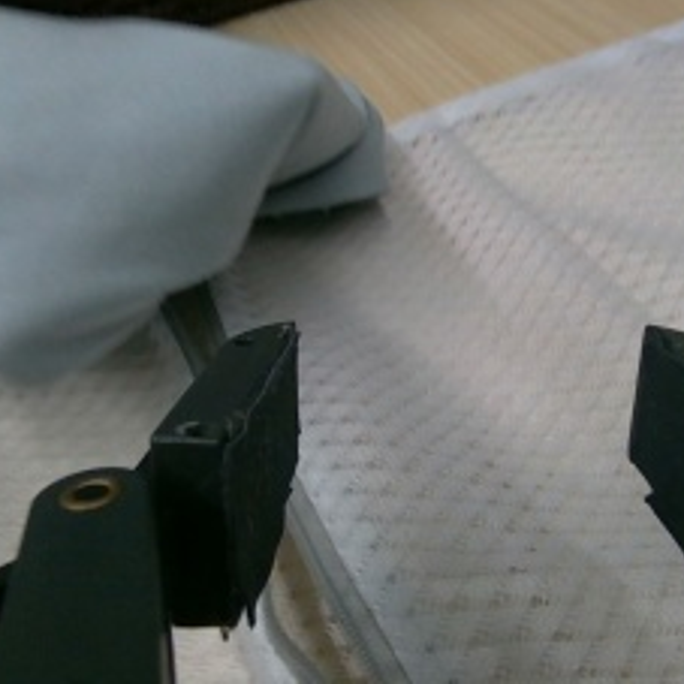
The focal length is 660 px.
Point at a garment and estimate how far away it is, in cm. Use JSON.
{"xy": [52, 188], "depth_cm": 13.9}
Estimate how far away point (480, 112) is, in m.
0.246
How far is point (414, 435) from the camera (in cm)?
15.8
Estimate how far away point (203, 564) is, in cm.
6.8
